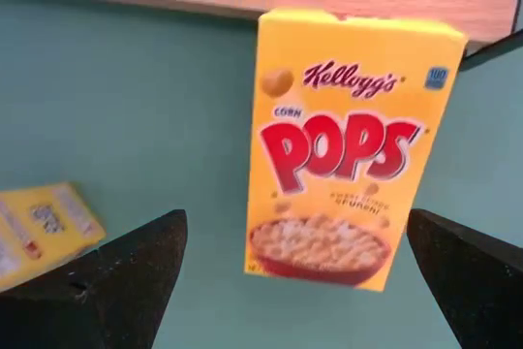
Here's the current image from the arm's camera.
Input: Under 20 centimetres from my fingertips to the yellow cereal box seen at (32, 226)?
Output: Yes.
